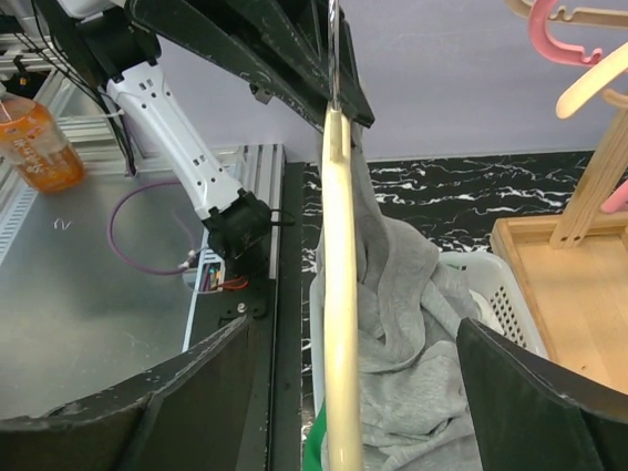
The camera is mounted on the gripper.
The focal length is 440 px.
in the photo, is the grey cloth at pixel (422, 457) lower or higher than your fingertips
lower
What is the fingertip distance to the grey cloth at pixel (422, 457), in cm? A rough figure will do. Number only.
24
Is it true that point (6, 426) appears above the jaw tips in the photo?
no
